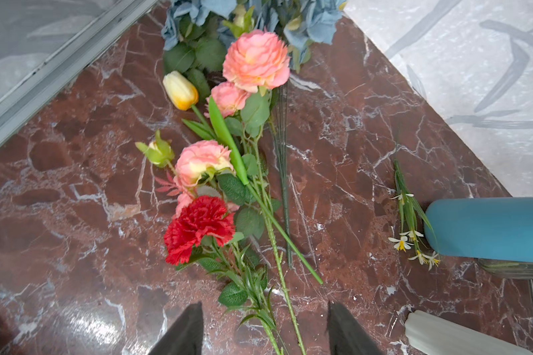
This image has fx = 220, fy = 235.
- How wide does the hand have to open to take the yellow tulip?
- 3.3cm
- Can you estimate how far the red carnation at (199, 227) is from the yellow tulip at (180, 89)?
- 17.1cm
